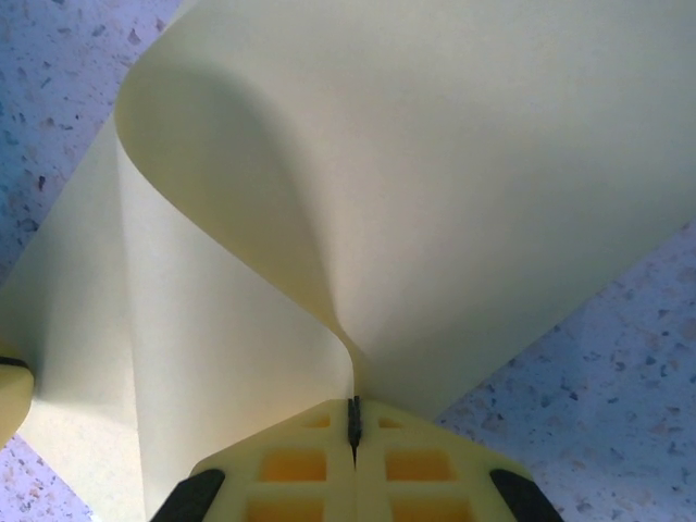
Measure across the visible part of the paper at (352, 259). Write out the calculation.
Real size ≈ 14.2 cm
Edge pixels: (22, 259), (635, 259)
Size in pixels = 635 − 22 = 613 px
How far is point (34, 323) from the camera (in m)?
0.113
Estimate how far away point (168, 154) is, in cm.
9.3
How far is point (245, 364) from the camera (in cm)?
9.9
